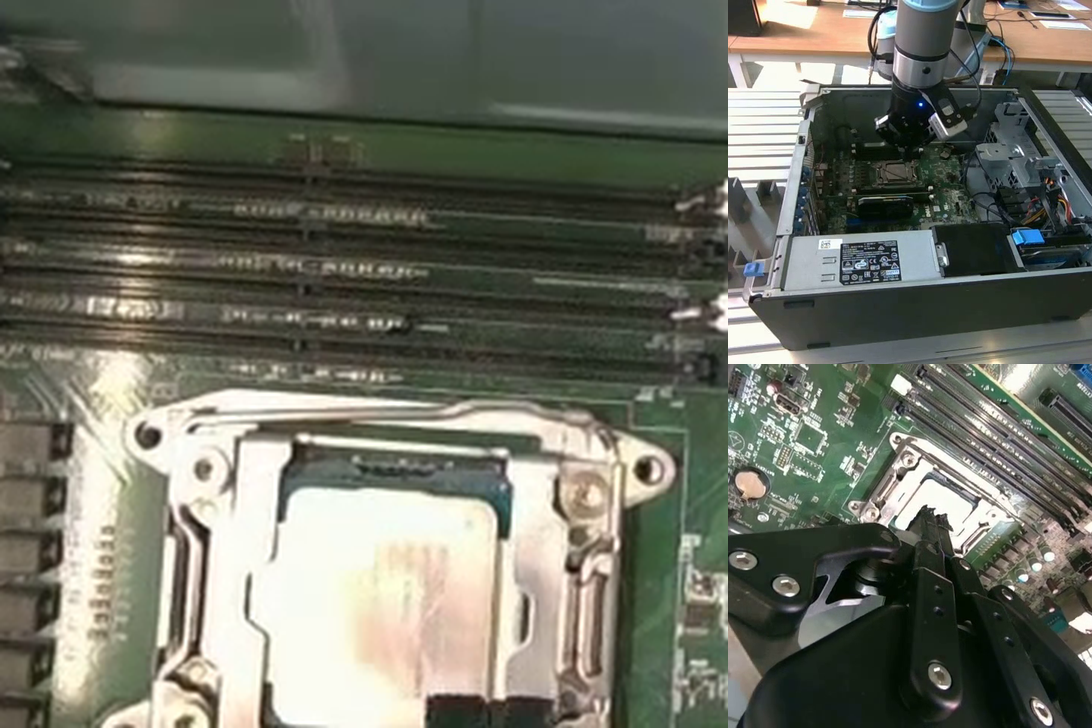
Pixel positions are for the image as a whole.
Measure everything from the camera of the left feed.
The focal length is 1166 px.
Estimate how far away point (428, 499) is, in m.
0.209
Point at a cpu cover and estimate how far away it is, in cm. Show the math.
Position in the image: (589, 579)
Opposite edges: (165, 591), (612, 621)
Apparent span = sqrt((612 - 165)**2 + (621 - 591)**2) = 448 px
True span ~ 8.1 cm
Distance from the camera = focal length * true span / apparent span = 1166 * 8.1 / 448 = 21.1 cm
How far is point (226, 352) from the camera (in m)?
0.219
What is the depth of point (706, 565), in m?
0.215
